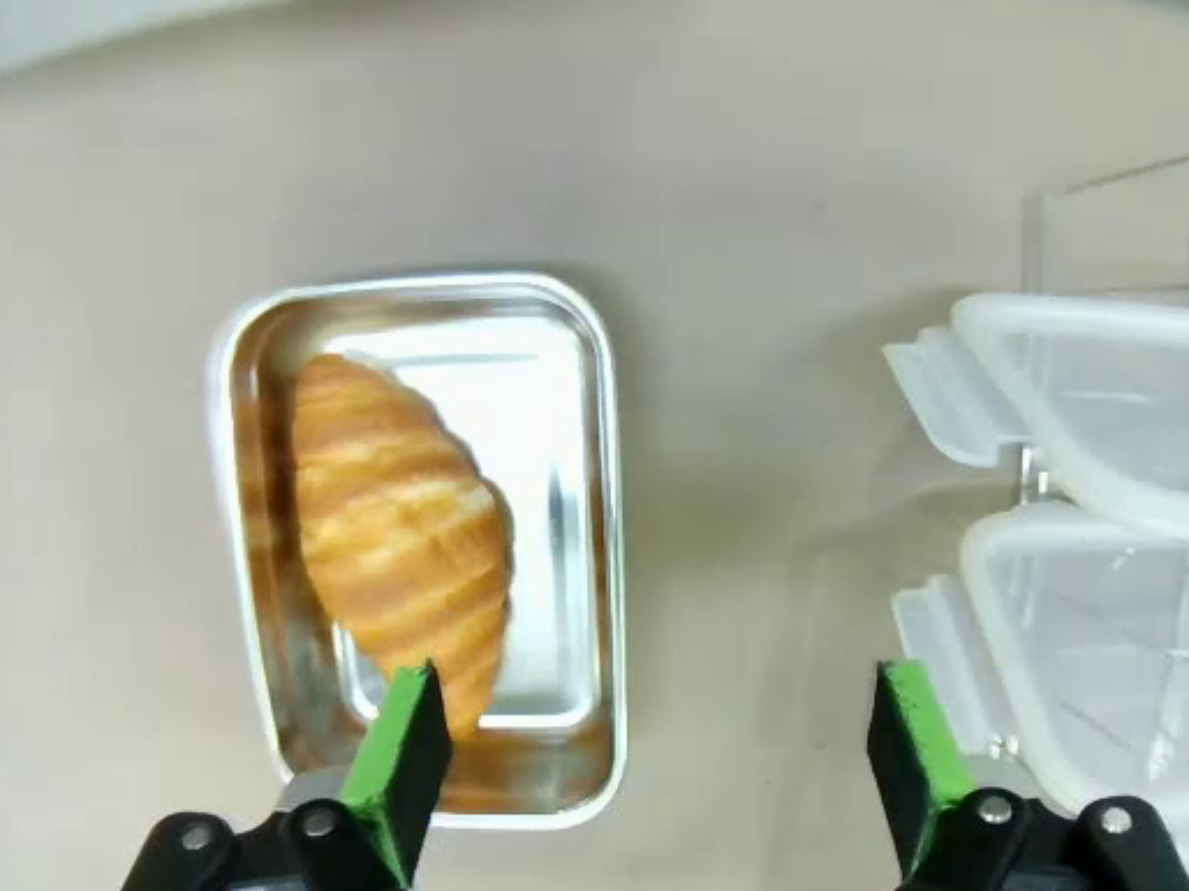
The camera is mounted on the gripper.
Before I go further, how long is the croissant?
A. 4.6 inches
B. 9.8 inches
A. 4.6 inches
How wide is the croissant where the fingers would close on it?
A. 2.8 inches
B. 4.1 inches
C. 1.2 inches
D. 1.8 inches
A. 2.8 inches
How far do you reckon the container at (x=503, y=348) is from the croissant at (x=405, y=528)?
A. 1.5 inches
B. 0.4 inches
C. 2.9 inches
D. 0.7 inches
C. 2.9 inches
